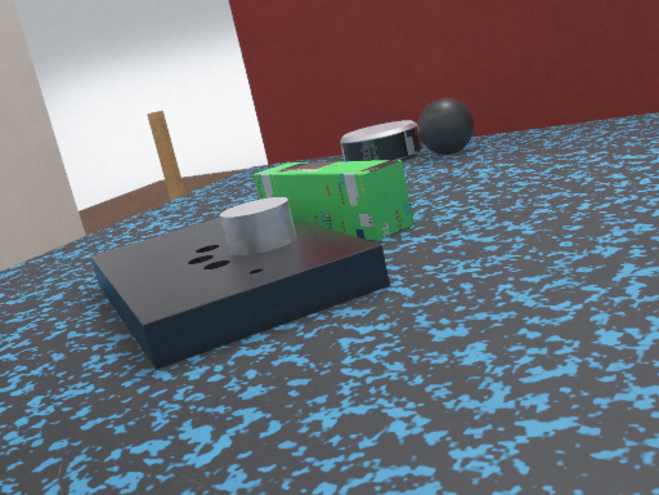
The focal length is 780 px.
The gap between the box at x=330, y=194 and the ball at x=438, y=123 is 18.7 centimeters.
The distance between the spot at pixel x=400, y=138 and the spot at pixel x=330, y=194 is 27.7 centimeters.
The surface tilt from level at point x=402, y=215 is 90°.
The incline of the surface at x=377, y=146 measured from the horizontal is 90°.
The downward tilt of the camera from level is 14°.
